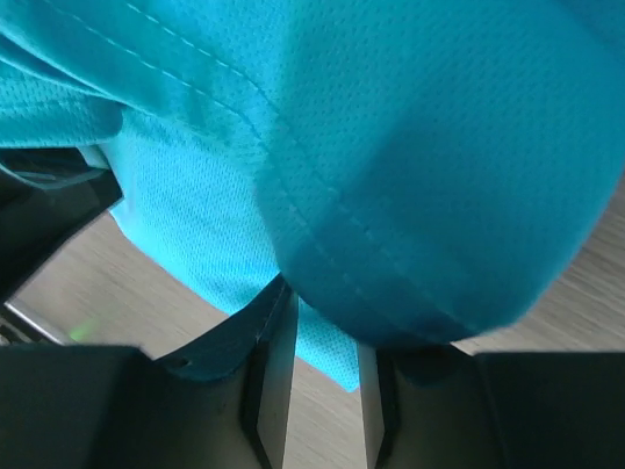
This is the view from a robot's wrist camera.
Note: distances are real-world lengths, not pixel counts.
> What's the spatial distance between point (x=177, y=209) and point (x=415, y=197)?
It's about 0.10 metres.
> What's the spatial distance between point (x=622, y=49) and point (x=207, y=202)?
It's about 0.11 metres.
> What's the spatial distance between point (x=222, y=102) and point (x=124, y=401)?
It's about 0.08 metres.
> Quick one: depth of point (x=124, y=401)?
Estimated at 0.04 metres.
